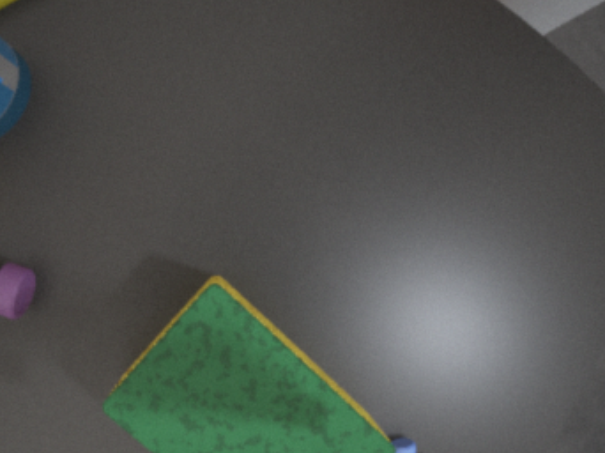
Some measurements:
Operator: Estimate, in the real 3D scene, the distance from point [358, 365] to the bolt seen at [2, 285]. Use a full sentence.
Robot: The distance separating point [358, 365] and the bolt seen at [2, 285] is roughly 15.8cm.
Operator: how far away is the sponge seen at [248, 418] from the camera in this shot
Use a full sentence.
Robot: Along the camera's viewing axis, the sponge seen at [248, 418] is 15.8cm out.
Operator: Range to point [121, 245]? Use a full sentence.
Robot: The estimated depth of point [121, 245] from the camera is 19.1cm.
